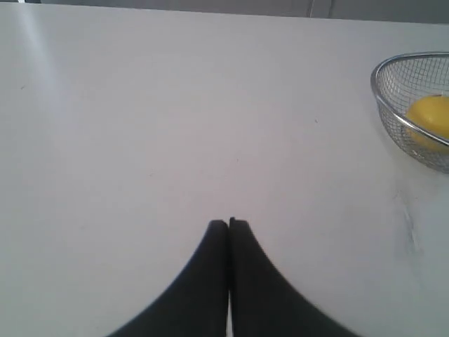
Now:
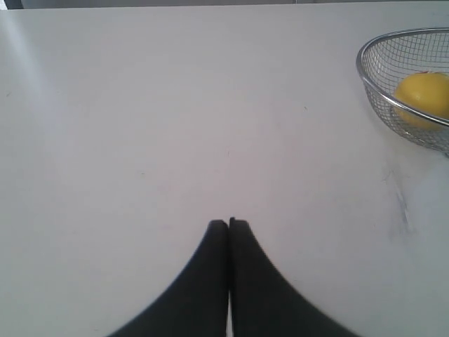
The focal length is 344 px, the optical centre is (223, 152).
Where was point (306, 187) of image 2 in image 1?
[315, 200]
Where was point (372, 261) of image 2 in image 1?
[377, 278]
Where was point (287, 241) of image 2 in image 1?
[293, 253]
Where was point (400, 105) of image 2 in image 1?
[412, 126]
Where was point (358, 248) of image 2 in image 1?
[363, 265]
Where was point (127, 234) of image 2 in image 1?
[135, 234]
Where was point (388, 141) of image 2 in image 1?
[397, 160]
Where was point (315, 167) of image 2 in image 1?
[324, 181]
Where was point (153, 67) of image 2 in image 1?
[168, 71]
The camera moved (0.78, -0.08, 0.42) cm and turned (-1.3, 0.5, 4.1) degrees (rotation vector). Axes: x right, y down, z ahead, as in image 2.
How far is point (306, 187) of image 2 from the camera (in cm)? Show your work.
In image 1: (315, 200)
Lens distortion: small
With the camera's turn undone = (315, 200) rotated by (1.3, -0.5, -4.1) degrees = (314, 185)
Shift in x = 314 - 306 = 8 px, too small to triangulate
Depth ~ 30.9 cm
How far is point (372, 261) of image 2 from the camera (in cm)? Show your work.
In image 1: (377, 278)
Lens distortion: small
With the camera's turn undone = (377, 278) rotated by (1.3, -0.5, -4.1) degrees = (380, 258)
Shift in x = 380 - 372 = 8 px, too small to triangulate
Depth ~ 25.4 cm
